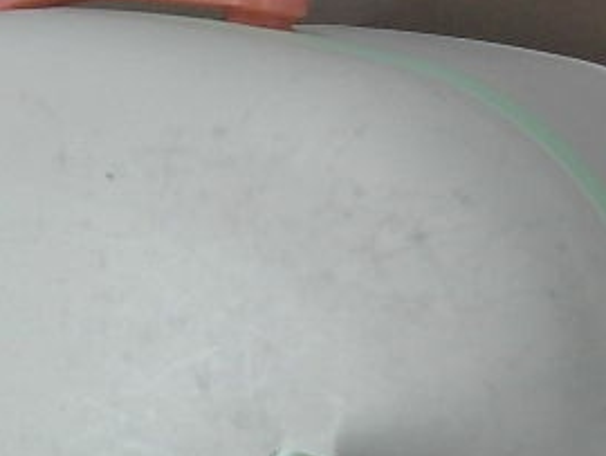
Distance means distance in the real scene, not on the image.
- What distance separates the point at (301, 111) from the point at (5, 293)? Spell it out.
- Seven centimetres.
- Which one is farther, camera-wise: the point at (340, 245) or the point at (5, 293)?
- The point at (5, 293).
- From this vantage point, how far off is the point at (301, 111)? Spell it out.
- Sixteen centimetres.
